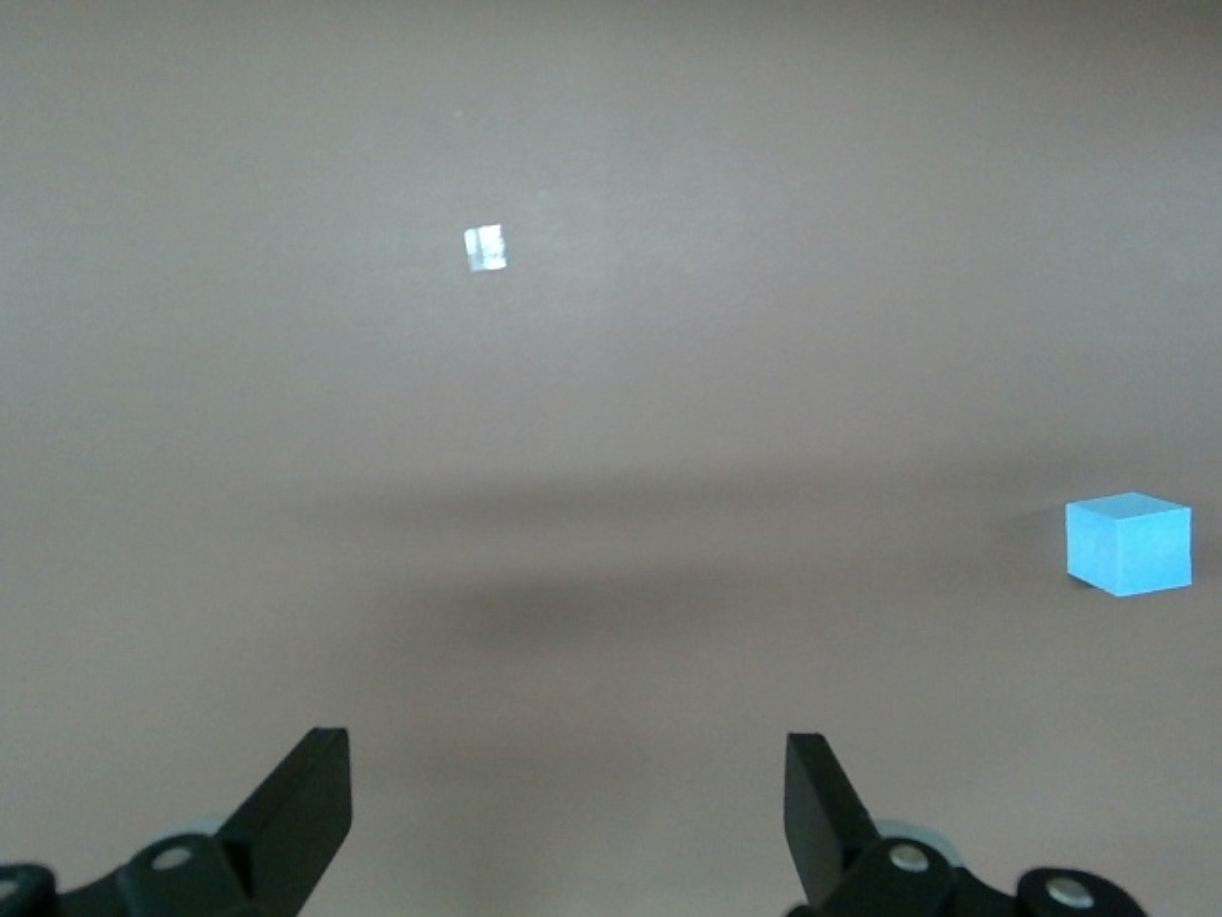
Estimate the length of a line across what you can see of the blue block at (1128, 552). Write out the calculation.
Real span ≈ 8.1 cm
Edges: (1128, 493), (1128, 595)
Span in pixels = 595 - 493 = 102 px
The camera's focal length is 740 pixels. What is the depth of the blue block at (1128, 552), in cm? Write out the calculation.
Distance from the camera = focal length * real span / span in pixels = 740 * 8.1 / 102 = 58.8 cm
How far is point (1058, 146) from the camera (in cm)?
53.8
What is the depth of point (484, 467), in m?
0.56
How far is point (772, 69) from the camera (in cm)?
51.6
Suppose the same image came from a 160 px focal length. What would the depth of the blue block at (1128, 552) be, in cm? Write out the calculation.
Distance from the camera = focal length * real span / span in pixels = 160 * 8.1 / 102 = 12.7 cm
